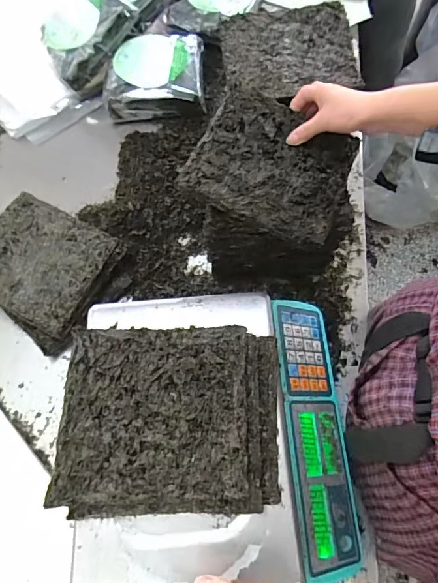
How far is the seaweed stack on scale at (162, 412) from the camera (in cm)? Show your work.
Edge pixels: (58, 428), (276, 428)
Real size ≈ 24.0 cm
Apparent size = 276 - 58 = 218 px
Focal length ≈ 410 px
Depth = focal length * real size / apparent size = 410 * 24.0 / 218 = 45.1 cm
